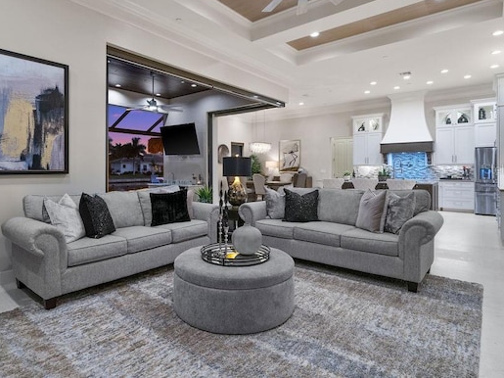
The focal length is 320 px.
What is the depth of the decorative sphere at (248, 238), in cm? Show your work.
Edge pixels: (231, 241), (262, 241)
Real span ≈ 25.4 cm
Span in pixels = 262 - 231 = 31 px
Depth = focal length · real span / span in pixels = 320 · 25.4 / 31 = 262.2 cm
